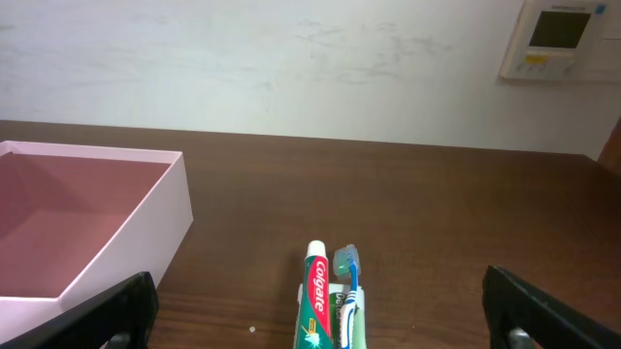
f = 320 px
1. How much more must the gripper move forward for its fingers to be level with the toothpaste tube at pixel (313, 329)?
In the gripper's forward direction, the gap from the tips to the toothpaste tube at pixel (313, 329) measures 81mm.
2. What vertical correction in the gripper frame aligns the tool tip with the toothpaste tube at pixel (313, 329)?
The gripper's vertical error to the toothpaste tube at pixel (313, 329), expressed in its own frame, is 117mm down.
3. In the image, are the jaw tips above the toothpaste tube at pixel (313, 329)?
Yes.
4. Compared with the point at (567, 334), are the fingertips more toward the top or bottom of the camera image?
The fingertips are closer to the top edge than the point at (567, 334).
